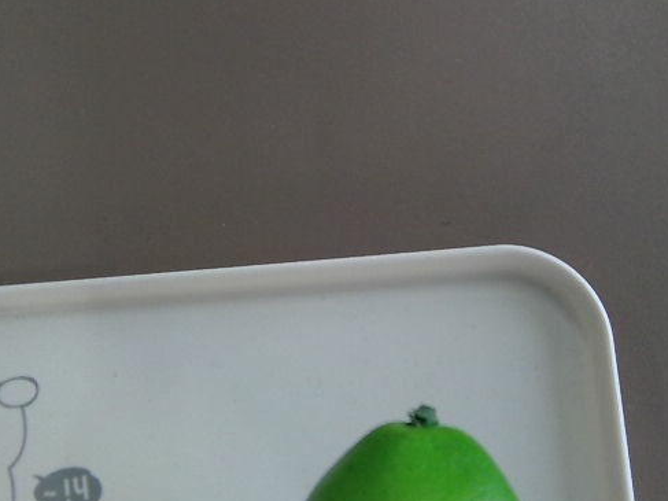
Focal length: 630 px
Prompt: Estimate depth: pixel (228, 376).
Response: about 24.4 centimeters

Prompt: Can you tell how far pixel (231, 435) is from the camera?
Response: about 24.0 centimeters

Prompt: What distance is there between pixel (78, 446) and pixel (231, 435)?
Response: about 6.3 centimeters

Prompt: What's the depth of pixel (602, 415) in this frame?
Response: about 21.5 centimeters

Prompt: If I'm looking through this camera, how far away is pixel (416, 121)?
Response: about 24.9 centimeters

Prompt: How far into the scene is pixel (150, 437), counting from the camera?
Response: about 24.6 centimeters

